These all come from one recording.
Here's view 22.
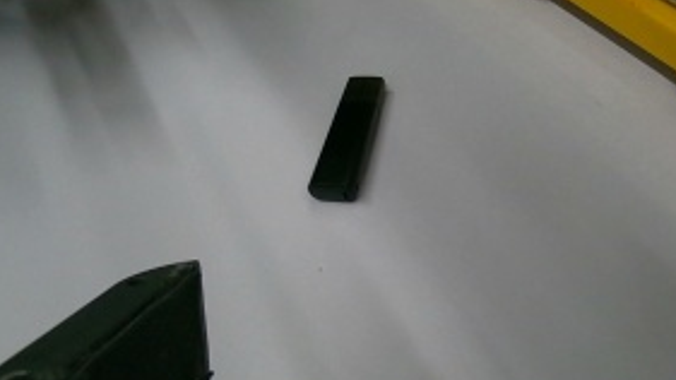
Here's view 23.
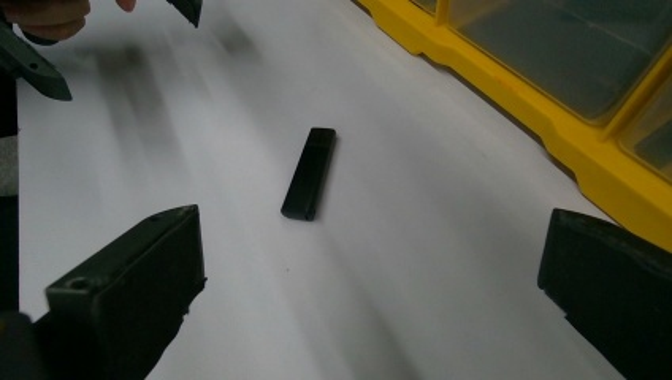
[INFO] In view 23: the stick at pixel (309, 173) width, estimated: 1.8 centimetres
